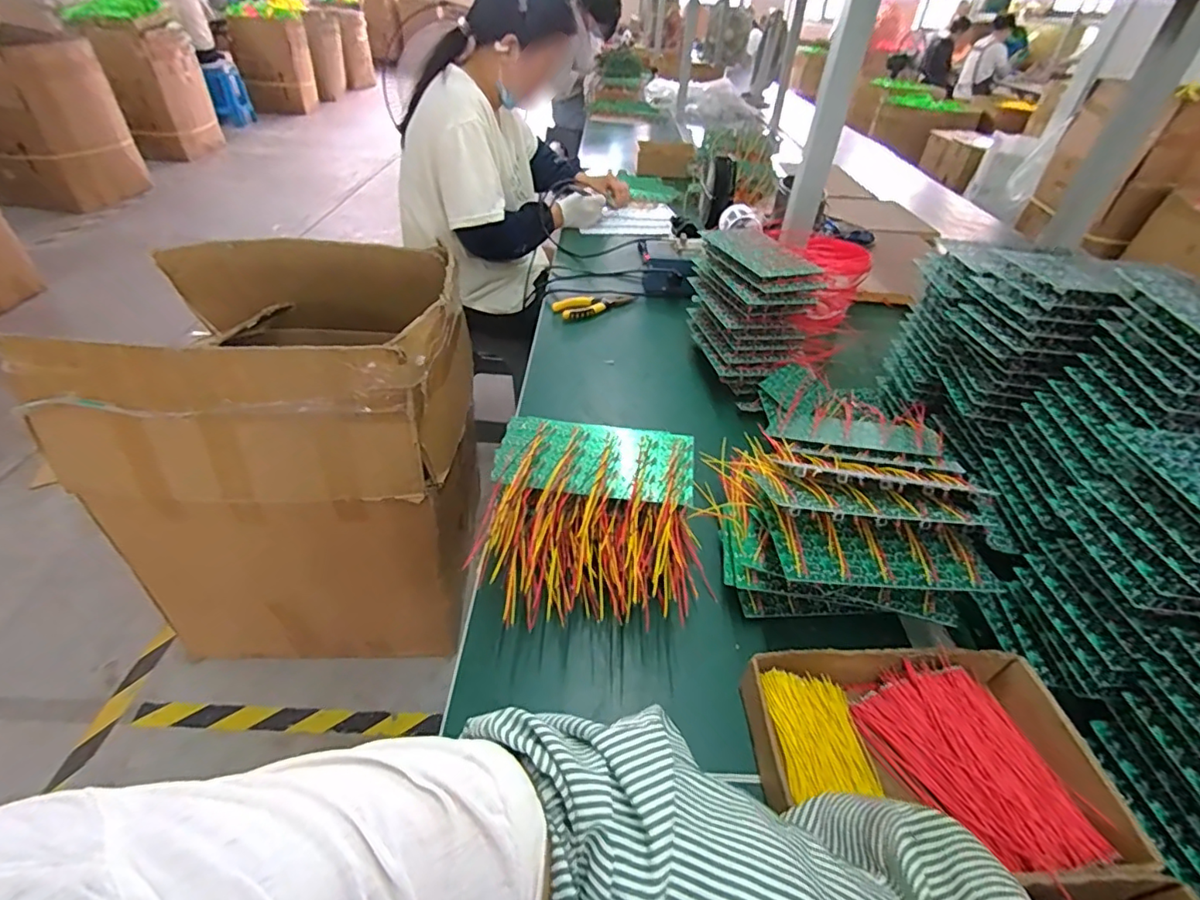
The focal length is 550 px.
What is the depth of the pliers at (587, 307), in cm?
96.8
